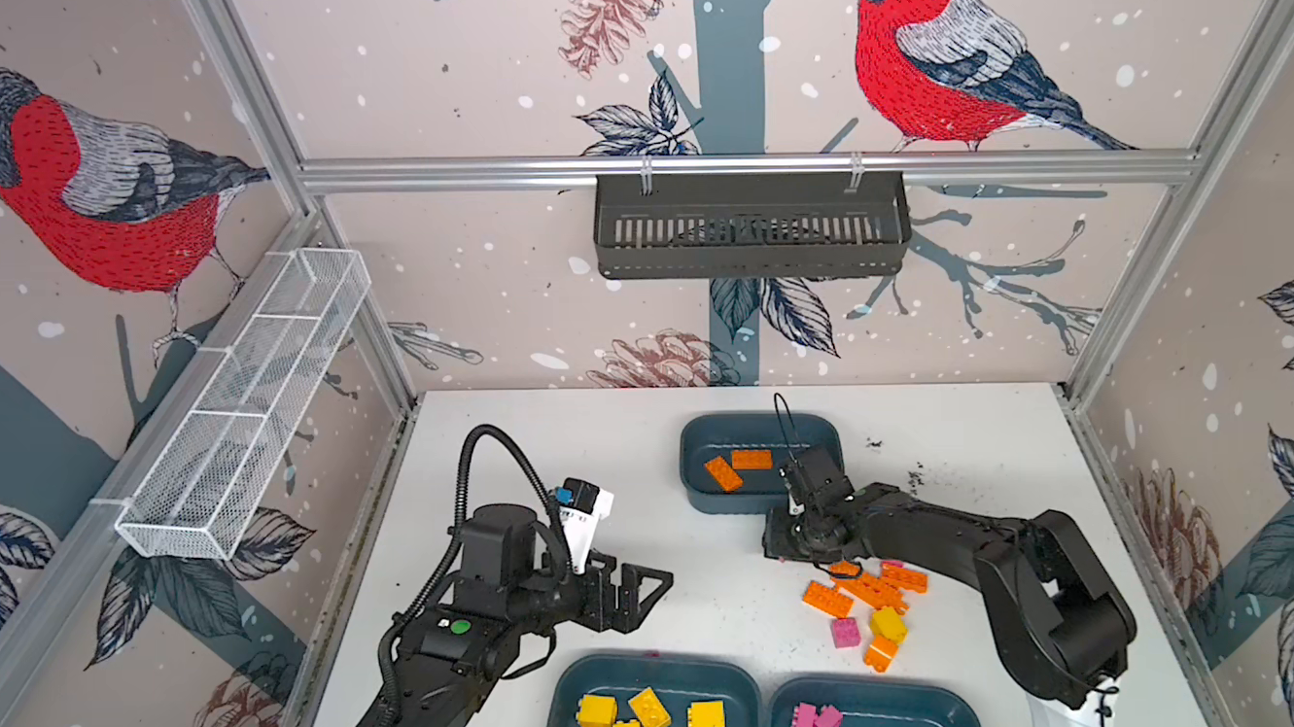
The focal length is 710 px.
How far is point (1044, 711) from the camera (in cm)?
59.1
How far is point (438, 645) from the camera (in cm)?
56.8
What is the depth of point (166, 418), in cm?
71.8
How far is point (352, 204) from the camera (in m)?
1.02
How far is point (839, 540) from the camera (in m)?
0.76
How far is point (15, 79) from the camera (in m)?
0.60
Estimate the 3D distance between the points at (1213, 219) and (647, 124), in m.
0.80
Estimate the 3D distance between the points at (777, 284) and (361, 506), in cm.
77.2
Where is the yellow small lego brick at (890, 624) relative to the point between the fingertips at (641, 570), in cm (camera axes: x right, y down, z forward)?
31.8, 9.5, 13.8
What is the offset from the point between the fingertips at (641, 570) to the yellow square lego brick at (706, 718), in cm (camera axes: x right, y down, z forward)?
7.4, 18.8, 5.3
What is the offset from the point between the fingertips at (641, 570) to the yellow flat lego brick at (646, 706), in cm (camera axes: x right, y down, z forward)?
-0.1, 18.2, 7.7
